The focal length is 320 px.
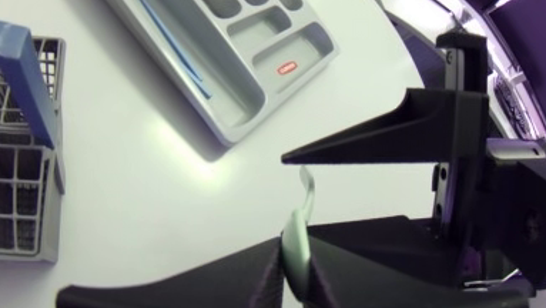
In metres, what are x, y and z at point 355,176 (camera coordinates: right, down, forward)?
(0.123, 0.033, 0.468)

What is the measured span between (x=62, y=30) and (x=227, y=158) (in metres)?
0.255

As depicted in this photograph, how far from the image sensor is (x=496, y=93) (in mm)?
1161

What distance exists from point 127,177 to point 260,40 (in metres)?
0.268

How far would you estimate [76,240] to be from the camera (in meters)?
0.248

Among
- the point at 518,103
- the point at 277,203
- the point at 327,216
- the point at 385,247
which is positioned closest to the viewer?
the point at 385,247

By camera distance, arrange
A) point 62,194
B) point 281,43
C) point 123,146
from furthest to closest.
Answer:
point 281,43 → point 123,146 → point 62,194

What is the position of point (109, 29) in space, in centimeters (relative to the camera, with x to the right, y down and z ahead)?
(-20.0, -15.0, 33.5)

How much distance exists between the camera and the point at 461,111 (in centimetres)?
12.3

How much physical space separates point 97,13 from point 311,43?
0.336m

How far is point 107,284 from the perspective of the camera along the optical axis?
0.819 feet

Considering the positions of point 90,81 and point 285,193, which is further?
point 285,193

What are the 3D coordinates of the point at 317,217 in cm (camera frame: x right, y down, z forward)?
(5.6, 8.1, 40.2)

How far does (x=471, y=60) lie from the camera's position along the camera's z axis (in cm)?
13.0

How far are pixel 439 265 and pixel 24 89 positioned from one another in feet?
0.679

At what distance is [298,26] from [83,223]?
386 millimetres

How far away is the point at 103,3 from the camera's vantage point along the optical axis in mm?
340

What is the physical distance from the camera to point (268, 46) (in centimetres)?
40.6

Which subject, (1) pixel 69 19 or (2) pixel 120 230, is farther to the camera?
(1) pixel 69 19

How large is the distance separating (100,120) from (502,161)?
336mm

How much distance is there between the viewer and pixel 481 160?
12.7cm

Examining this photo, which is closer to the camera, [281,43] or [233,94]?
[233,94]

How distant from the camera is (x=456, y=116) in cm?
12.3
